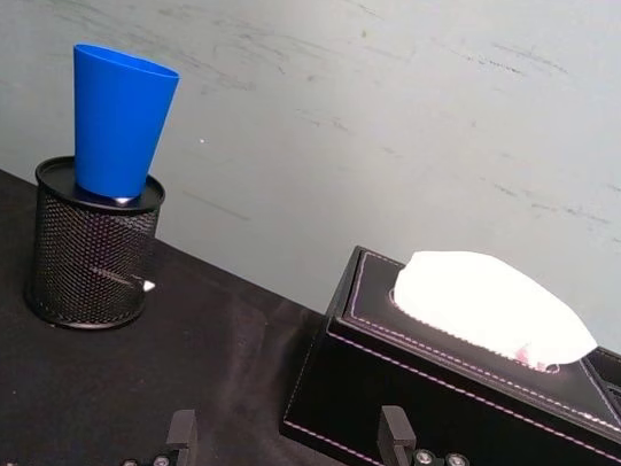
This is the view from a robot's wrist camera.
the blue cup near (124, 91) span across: 5.1 cm
